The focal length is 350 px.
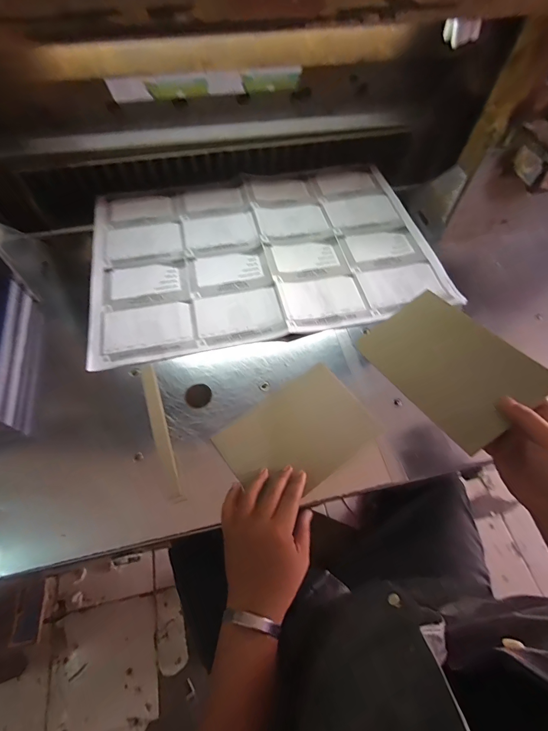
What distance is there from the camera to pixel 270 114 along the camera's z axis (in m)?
0.605

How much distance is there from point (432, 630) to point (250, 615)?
0.617ft

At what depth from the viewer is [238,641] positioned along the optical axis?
1.145 feet

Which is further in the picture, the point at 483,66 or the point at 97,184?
the point at 97,184

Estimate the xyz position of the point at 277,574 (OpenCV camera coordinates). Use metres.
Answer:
(0.004, 0.233, 0.388)

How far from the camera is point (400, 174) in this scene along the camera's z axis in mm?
756

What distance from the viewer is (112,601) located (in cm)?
105.3

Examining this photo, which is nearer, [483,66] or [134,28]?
[134,28]

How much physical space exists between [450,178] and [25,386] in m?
0.791

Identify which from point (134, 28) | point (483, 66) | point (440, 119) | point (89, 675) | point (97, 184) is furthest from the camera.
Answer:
point (89, 675)

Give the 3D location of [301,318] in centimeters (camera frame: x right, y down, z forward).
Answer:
(4.6, -7.9, 59.3)

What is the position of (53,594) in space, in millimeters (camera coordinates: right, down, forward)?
(-646, 670, 1019)

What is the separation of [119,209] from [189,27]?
405 mm

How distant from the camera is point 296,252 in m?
0.672

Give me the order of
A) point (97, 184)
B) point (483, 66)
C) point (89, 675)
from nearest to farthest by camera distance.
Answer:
point (483, 66) → point (97, 184) → point (89, 675)

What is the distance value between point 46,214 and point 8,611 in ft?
2.740

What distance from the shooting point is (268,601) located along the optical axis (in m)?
0.374

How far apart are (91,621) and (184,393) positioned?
37.47 inches

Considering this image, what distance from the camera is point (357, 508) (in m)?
0.572

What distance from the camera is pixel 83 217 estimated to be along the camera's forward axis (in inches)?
28.18

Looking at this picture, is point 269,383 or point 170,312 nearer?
point 269,383

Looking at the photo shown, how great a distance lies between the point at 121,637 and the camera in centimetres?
98.3

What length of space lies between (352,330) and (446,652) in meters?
0.430
